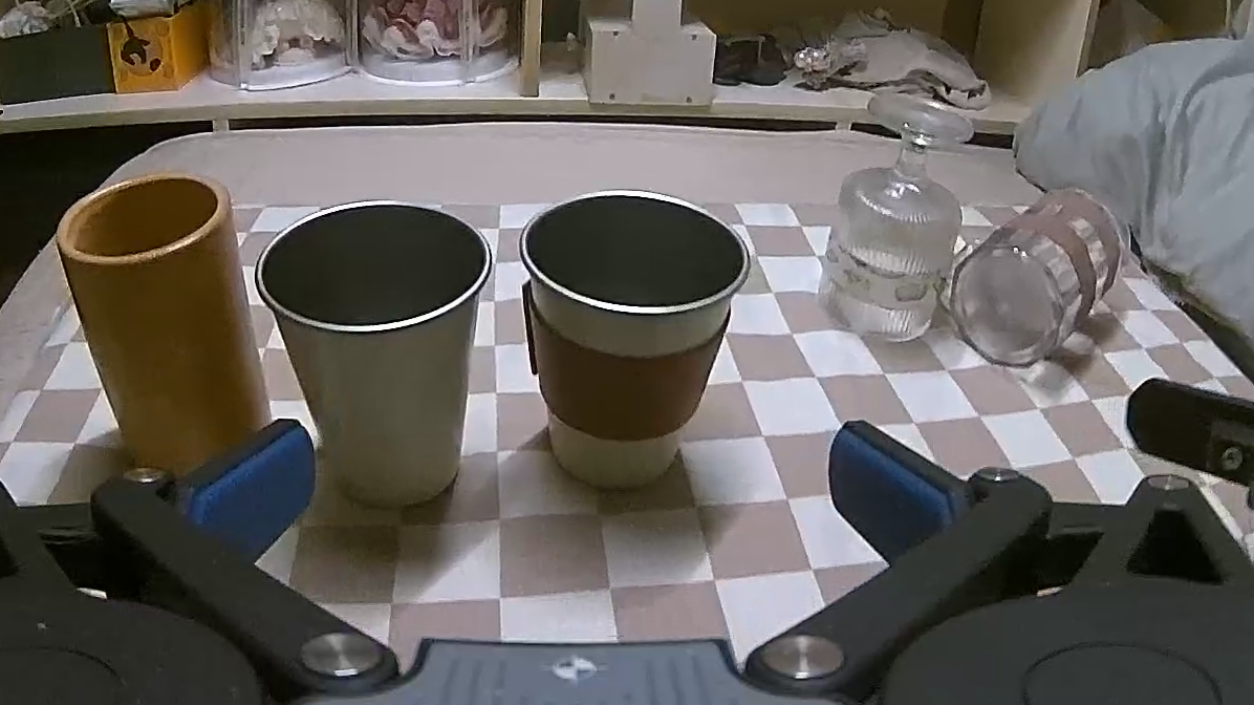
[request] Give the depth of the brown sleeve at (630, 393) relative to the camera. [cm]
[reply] 28.0
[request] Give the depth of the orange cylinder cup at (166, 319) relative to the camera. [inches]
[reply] 9.7
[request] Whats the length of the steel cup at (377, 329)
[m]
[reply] 0.118
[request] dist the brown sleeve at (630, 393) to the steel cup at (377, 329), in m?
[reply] 0.096
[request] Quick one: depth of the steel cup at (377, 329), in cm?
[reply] 23.8
